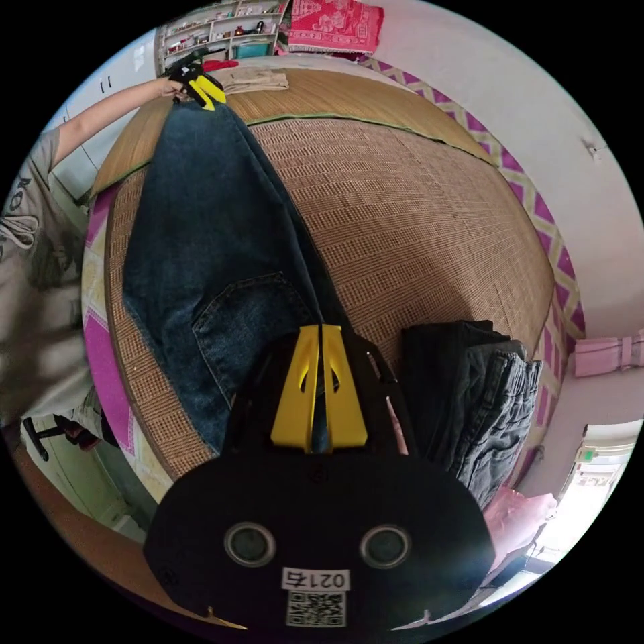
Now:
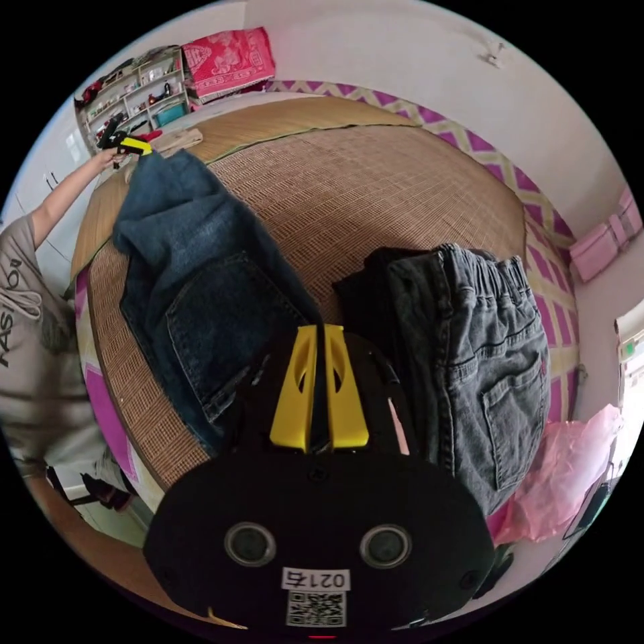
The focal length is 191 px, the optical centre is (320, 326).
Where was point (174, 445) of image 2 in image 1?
[191, 439]
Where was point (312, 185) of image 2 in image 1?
[401, 199]
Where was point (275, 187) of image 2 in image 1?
[365, 183]
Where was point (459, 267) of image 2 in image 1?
[511, 377]
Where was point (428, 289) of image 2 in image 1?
[484, 382]
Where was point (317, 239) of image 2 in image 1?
[397, 270]
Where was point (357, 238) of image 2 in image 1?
[429, 282]
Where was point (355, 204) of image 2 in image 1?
[435, 242]
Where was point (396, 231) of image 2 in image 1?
[459, 286]
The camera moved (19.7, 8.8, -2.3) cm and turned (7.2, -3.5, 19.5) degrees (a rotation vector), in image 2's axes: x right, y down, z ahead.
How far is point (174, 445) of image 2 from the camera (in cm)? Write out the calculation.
In image 1: (191, 439)
Lens distortion: too large to triangulate
Depth ~ 33.6 cm
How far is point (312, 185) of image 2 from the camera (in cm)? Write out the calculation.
In image 1: (401, 199)
Lens distortion: too large to triangulate
Depth ~ 61.0 cm
